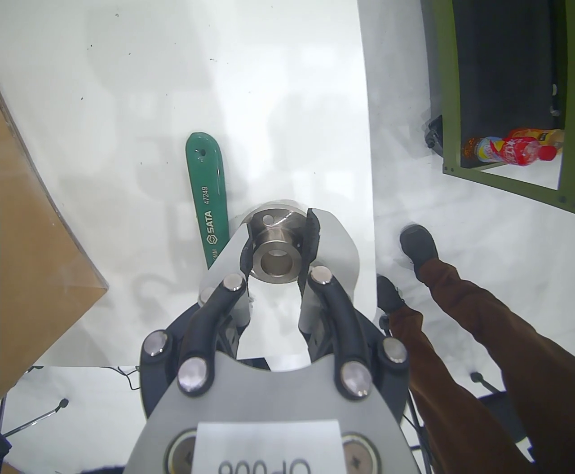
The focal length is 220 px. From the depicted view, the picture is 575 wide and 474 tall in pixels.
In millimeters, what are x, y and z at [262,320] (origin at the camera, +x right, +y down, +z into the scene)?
(-18, 83, 187)

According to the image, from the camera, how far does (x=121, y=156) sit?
0.136 m

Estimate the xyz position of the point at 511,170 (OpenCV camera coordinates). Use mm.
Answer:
(804, -191, 697)

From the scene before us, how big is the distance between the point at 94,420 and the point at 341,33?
2.386 metres

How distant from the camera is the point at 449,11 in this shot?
0.449 m

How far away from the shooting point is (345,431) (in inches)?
1.84

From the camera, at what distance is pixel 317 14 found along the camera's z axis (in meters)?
0.104

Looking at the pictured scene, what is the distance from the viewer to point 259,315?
184mm

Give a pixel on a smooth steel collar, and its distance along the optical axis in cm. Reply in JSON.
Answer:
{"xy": [269, 221], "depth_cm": 12.5}

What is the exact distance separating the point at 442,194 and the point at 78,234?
967mm

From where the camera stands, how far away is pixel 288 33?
4.25 inches

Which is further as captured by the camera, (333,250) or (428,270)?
(428,270)

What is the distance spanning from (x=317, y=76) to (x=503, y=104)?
0.737 meters

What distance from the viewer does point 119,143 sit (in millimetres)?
133

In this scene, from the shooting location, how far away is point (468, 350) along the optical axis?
3.423ft

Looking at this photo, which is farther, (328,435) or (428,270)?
(428,270)

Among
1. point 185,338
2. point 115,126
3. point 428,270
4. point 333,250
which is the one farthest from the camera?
point 428,270

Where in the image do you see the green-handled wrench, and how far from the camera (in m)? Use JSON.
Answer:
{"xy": [205, 188], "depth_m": 0.136}

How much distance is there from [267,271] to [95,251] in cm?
14.5
